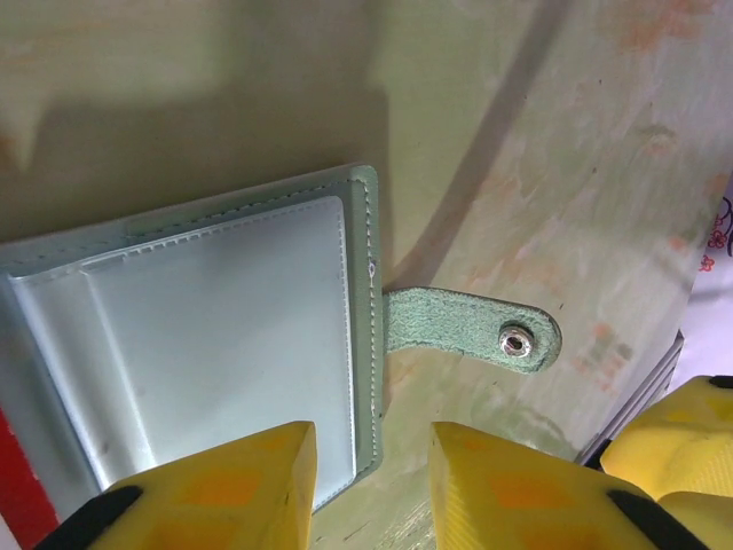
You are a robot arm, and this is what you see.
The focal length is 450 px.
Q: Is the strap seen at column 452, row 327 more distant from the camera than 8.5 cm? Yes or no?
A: Yes
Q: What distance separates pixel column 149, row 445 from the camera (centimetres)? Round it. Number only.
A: 9
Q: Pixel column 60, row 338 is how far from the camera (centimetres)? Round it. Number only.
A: 7
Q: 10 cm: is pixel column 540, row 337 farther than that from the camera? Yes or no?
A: Yes
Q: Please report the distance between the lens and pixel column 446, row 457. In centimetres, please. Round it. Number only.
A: 8
